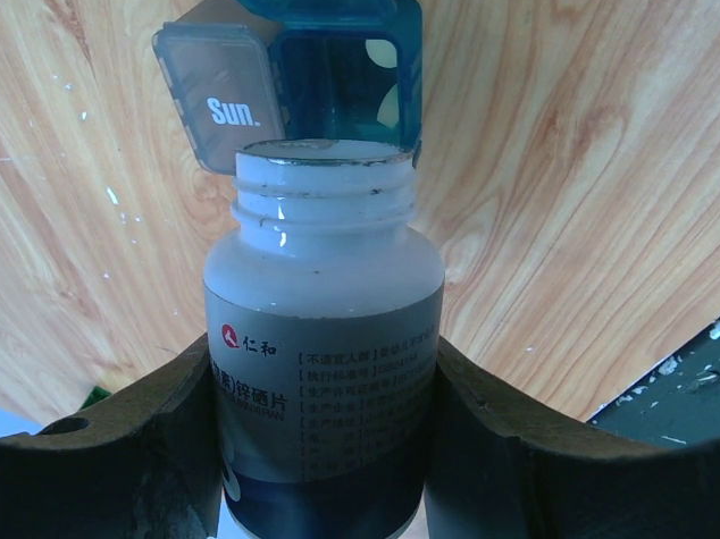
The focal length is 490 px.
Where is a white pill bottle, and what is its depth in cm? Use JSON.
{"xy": [324, 272], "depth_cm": 8.7}
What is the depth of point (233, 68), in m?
0.10
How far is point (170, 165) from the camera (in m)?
0.17
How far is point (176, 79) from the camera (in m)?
0.11
